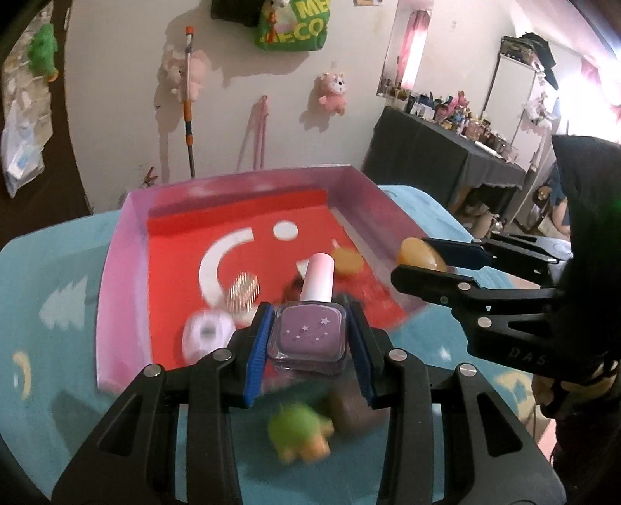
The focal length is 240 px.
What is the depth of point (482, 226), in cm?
161.5
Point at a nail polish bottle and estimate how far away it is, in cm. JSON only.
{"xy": [307, 337], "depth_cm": 10.1}
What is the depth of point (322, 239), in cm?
30.6
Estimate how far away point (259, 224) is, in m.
0.31
